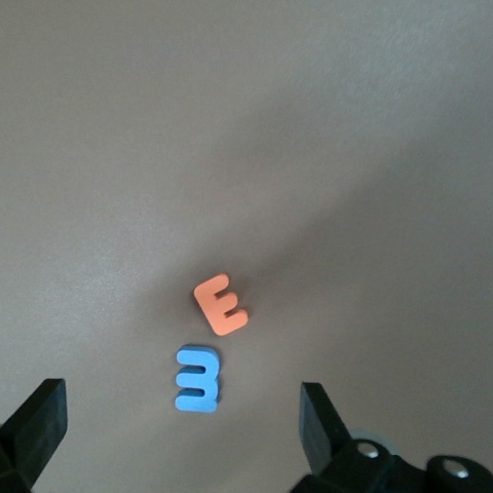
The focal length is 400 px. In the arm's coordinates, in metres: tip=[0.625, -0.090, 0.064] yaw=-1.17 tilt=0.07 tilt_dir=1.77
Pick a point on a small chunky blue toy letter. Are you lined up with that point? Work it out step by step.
Small chunky blue toy letter: pixel (197, 379)
Going straight down, the gripper lands at: (198, 352)
Offset right in the image ≈ -0.001 m
Offset up in the image ≈ -0.016 m
Image right, in the arm's axes = (cos(yaw), sin(yaw)) = (cos(-1.17), sin(-1.17)) = (0.390, -0.921)
Image up, in the arm's axes = (-sin(yaw), cos(yaw)) = (0.921, 0.390)
Move = offset right * image right + offset up * image up = -0.001 * (0.390, -0.921) + (-0.016) * (0.921, 0.390) = (-0.015, -0.005) m
Goal = tip + move = (0.625, -0.090) + (-0.015, -0.005) = (0.610, -0.095) m
Distance to move = sqrt((-0.015)^2 + (-0.005)^2) = 0.016 m
Lined up (within 0.02 m)? 0.016 < 0.02, so yes
